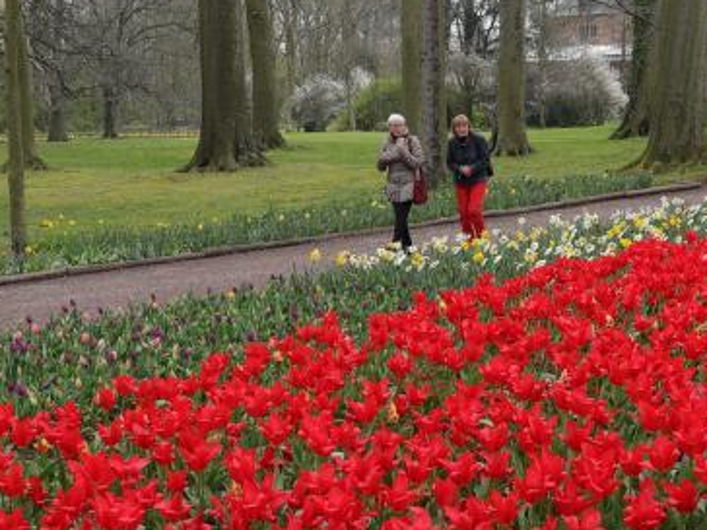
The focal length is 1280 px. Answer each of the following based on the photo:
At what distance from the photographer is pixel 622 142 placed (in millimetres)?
31306

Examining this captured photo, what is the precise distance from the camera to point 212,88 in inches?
997

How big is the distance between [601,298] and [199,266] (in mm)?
7112

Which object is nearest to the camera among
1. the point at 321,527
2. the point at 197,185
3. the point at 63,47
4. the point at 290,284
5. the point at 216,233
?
the point at 321,527

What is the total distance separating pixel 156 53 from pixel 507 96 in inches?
1084

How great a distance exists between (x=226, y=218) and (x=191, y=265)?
4963 mm

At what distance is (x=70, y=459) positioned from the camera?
441cm

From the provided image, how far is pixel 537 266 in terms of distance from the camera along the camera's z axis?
8875mm

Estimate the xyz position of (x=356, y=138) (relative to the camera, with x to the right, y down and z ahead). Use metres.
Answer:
(0.14, -3.80, 40.21)

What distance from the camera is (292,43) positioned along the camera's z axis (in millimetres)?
62383

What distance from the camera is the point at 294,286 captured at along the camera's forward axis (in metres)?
9.28

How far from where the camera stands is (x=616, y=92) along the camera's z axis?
46.1 meters

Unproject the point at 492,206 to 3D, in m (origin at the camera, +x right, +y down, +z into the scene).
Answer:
(1.88, -0.77, 17.43)

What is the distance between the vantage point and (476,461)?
4.13m

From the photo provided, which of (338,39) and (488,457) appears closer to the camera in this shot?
(488,457)

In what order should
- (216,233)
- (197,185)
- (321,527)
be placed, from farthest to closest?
(197,185)
(216,233)
(321,527)

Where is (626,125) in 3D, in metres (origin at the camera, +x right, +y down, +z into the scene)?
(6.87, -3.48, 32.45)

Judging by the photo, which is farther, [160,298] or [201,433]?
[160,298]

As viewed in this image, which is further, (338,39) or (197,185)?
(338,39)

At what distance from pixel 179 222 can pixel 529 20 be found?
3801 cm

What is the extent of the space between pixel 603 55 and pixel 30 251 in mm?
40989

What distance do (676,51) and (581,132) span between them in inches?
654

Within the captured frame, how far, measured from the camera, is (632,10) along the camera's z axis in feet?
101
